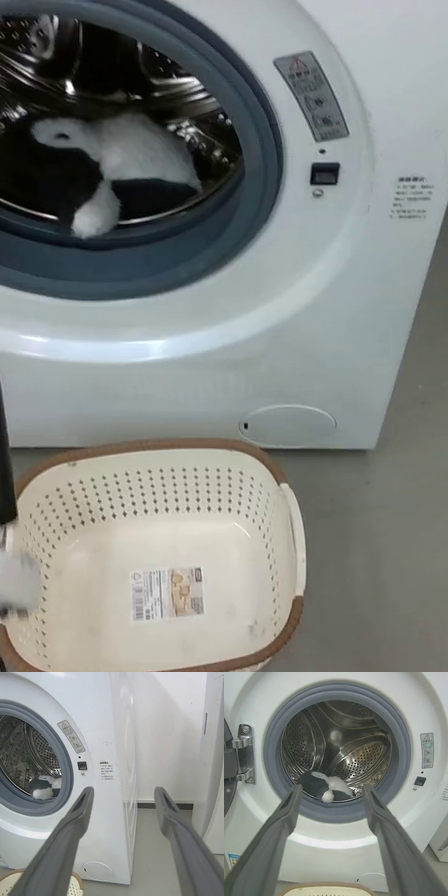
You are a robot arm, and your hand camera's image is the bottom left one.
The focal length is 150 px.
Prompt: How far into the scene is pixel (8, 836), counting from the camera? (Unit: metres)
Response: 0.571

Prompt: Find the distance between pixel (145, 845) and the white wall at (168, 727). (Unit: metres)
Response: 0.606

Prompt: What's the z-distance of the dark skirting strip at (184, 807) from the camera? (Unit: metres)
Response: 0.936

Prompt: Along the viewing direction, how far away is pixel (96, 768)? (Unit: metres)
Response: 0.373

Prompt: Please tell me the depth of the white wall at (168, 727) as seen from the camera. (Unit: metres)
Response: 0.765

